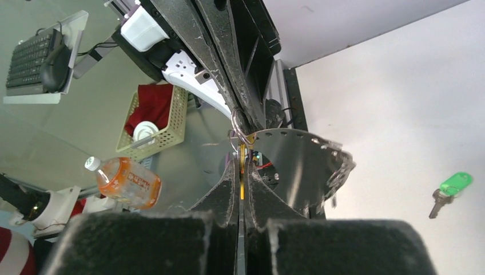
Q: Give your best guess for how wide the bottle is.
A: approx. 10.3 cm
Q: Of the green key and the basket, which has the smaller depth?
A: the green key
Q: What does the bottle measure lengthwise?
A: approx. 19.8 cm
